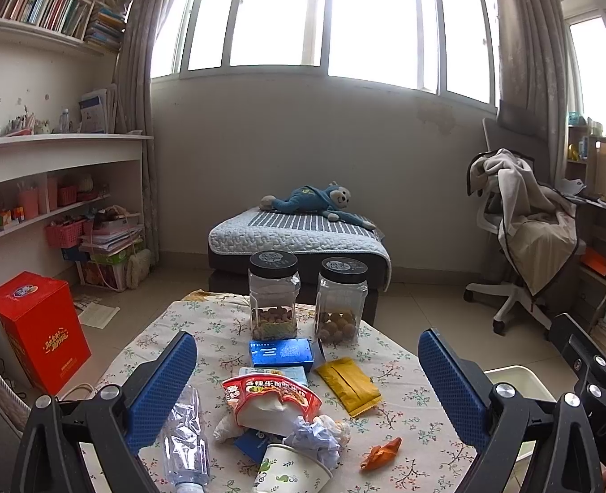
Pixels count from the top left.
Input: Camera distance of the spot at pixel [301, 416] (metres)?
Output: Somewhere near 0.296 m.
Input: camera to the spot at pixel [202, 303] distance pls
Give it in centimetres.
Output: I'd estimate 63.3 cm.
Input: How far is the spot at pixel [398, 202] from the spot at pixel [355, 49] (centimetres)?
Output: approx 86.7 cm
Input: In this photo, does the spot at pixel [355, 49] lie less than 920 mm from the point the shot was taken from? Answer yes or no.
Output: no
